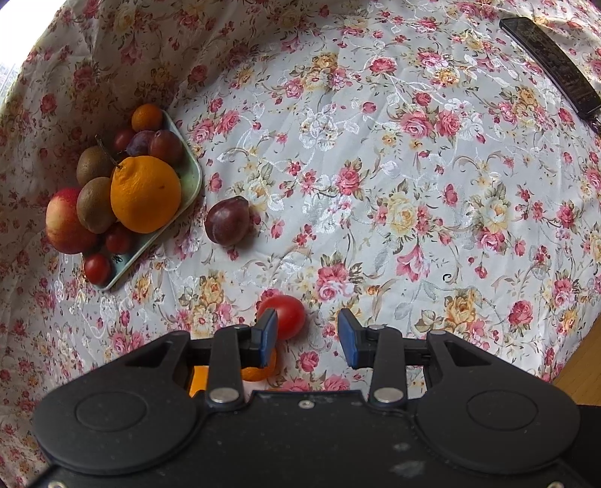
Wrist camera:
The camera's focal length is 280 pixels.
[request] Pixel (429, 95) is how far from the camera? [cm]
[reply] 22 cm
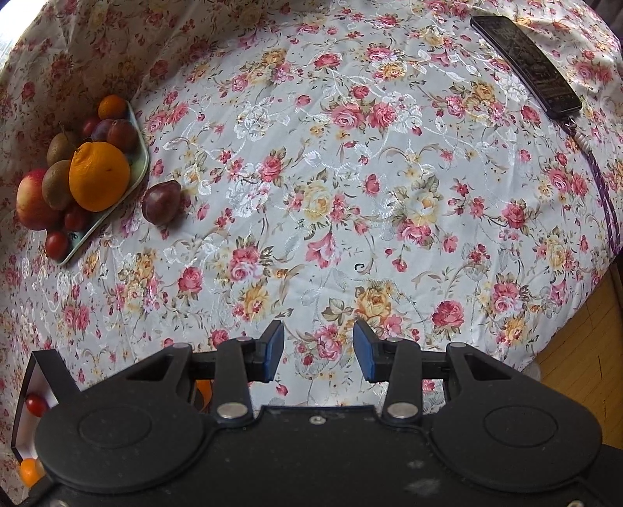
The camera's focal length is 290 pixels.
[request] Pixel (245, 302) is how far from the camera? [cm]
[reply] 22 cm
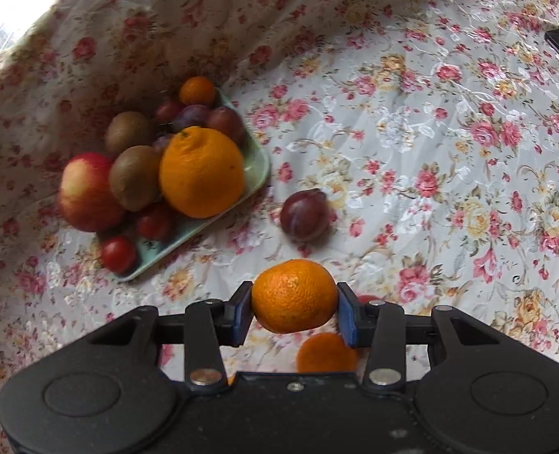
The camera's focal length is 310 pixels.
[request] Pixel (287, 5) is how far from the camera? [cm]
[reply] 25 cm
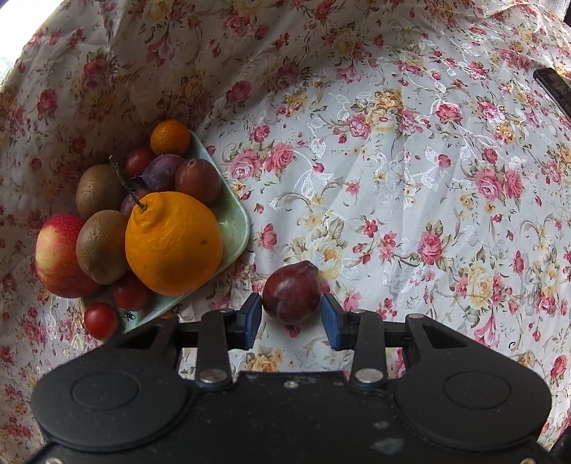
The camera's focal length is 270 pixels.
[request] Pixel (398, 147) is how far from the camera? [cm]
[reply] 20 cm
